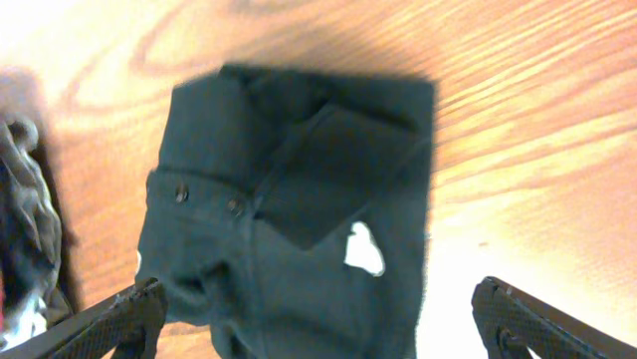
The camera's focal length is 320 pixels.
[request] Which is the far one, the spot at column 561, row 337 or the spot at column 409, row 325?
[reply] The spot at column 409, row 325 sits farther back.
